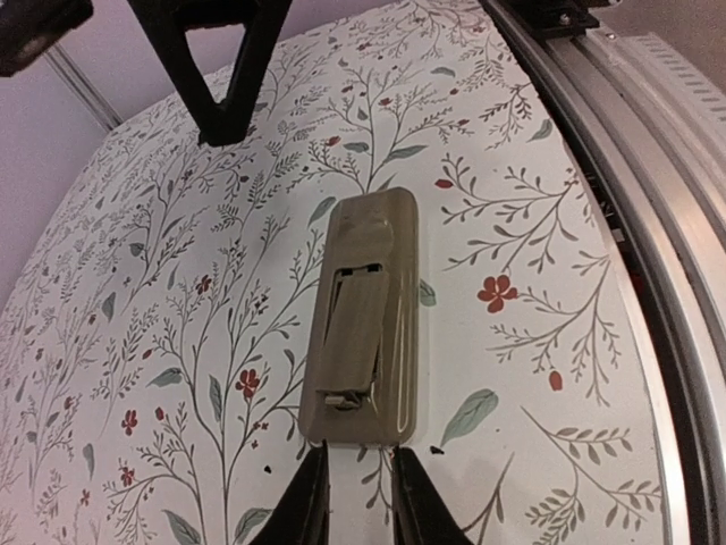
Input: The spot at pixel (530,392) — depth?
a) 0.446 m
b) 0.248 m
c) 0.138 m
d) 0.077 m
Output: c
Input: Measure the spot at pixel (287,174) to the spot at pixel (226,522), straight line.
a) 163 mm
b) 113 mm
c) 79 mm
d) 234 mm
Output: d
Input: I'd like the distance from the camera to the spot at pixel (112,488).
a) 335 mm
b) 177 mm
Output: b
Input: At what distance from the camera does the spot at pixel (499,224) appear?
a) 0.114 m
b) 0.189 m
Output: b
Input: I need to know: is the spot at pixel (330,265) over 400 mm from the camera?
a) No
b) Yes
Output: a
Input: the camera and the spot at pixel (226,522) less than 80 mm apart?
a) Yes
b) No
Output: b
